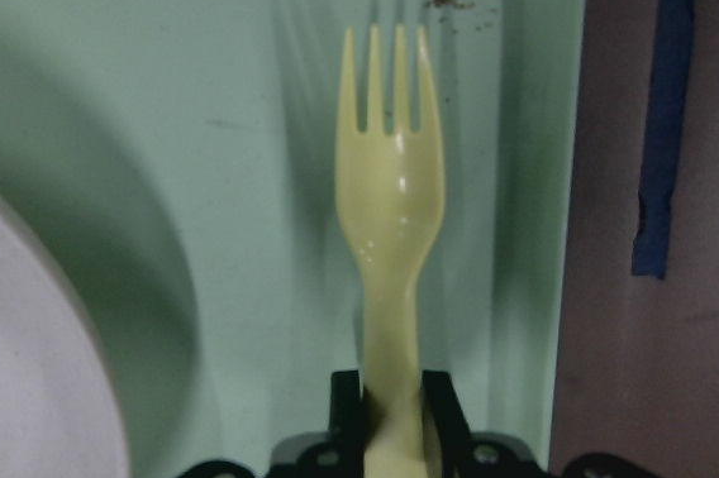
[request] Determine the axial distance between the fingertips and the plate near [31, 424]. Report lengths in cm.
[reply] 0.5cm
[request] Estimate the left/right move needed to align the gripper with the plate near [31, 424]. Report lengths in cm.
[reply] 10.2cm to the left
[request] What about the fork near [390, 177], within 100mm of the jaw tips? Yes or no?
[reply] yes
